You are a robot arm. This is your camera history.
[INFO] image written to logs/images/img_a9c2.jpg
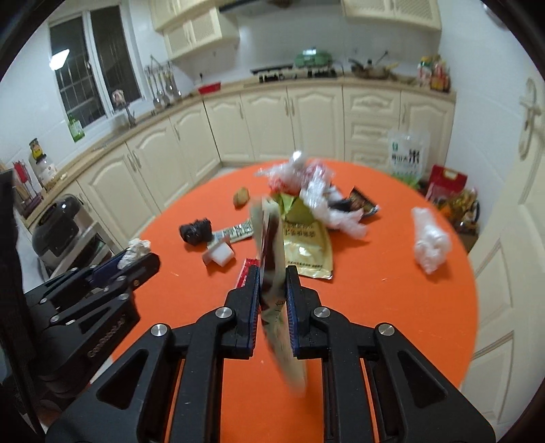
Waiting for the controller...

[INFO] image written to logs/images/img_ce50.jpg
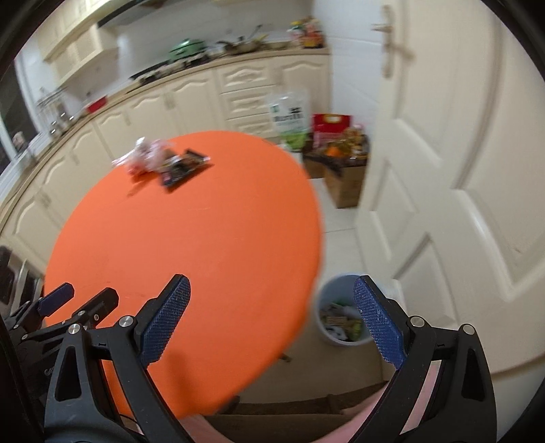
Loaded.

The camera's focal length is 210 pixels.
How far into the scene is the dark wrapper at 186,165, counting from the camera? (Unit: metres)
0.35 m
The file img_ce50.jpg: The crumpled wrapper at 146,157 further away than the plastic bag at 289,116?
Nope
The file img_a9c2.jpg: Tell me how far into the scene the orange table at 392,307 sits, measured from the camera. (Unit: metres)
0.19 m
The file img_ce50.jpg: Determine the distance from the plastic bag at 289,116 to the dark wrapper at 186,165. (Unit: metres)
1.24 m
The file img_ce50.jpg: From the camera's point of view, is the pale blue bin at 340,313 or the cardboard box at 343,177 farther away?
The cardboard box
